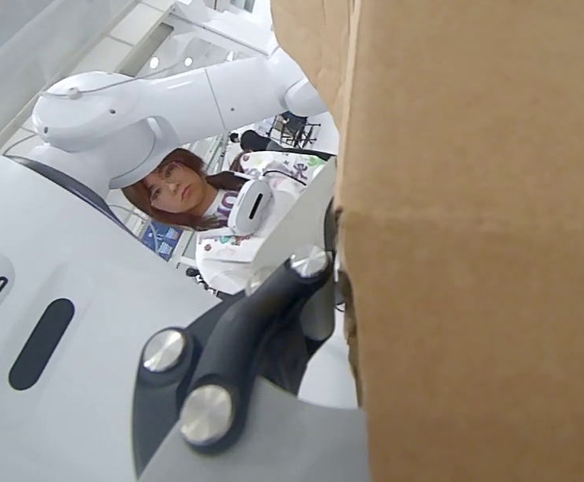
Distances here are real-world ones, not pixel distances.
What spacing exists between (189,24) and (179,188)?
5669mm

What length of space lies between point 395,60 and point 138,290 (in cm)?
38.9

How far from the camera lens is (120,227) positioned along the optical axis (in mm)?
436

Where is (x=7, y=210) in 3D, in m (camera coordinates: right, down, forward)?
(-0.243, -0.028, 0.364)

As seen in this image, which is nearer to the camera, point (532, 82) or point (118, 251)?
point (532, 82)

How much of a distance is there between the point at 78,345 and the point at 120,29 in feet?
20.138

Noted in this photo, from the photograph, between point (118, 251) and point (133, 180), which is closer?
point (118, 251)

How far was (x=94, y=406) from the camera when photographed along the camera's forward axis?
1.239 feet

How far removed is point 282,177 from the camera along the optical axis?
1073mm

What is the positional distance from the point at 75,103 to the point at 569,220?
20.27 inches

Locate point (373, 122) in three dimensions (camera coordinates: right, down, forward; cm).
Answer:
(1.4, -2.1, 6.6)

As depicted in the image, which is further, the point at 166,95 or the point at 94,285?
the point at 166,95

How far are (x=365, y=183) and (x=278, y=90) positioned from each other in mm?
464

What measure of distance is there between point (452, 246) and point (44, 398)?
1.266 ft

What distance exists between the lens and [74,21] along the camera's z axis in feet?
15.466

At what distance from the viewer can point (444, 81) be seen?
7.0cm

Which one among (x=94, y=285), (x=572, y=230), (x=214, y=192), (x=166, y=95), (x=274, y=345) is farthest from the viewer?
(x=214, y=192)

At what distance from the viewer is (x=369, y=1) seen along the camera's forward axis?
8.3 cm

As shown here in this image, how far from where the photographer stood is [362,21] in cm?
8.1

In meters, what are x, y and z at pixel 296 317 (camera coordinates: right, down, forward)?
(0.001, 0.015, 0.083)

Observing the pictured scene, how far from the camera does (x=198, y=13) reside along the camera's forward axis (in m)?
5.485

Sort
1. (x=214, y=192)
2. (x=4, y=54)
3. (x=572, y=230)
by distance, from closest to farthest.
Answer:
1. (x=572, y=230)
2. (x=214, y=192)
3. (x=4, y=54)

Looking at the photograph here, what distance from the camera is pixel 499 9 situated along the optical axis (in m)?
0.078
